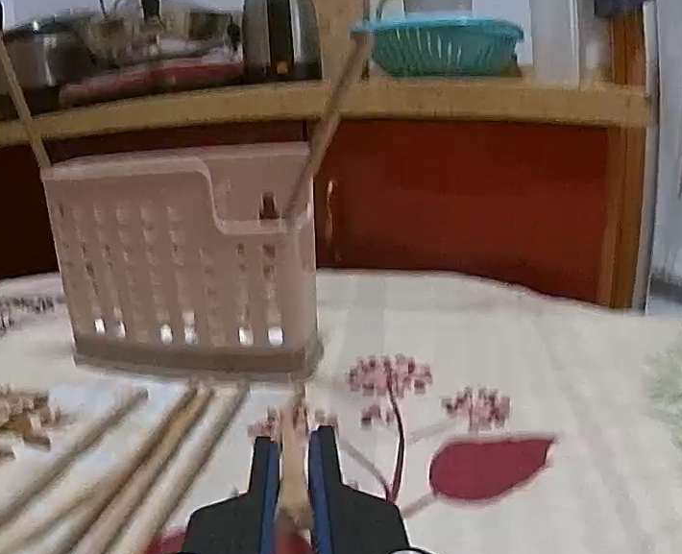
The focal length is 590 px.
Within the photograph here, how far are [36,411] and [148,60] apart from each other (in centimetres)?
84.1

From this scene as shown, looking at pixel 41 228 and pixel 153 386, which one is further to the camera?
pixel 41 228

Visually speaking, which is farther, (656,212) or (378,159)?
(656,212)

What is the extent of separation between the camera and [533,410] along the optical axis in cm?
33.4

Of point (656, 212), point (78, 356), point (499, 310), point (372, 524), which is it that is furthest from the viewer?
point (656, 212)

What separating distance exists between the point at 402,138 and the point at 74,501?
0.534 metres

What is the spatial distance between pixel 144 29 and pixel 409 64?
47.5cm

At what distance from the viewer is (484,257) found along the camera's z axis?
68.0cm

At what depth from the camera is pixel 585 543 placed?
0.739 ft

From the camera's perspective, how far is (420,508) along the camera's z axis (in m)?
0.259

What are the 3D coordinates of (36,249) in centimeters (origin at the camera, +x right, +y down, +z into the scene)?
(-55.9, -5.7, 98.4)

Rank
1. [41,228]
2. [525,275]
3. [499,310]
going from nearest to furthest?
[499,310] → [525,275] → [41,228]

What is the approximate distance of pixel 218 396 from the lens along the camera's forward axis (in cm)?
36.3

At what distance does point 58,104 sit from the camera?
1.118 meters

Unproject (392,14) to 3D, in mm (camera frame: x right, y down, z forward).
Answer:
(102, -485, 1014)

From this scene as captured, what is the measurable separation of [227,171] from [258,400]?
15.8 cm

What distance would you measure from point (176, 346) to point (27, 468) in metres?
0.132

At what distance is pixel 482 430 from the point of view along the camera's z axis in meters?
0.319

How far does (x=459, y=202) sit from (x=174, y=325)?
1.314ft

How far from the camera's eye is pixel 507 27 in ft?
3.007

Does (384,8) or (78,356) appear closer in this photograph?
(78,356)

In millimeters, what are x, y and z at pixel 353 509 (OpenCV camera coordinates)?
(2, 38, 92)

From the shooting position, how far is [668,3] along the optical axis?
3.600ft
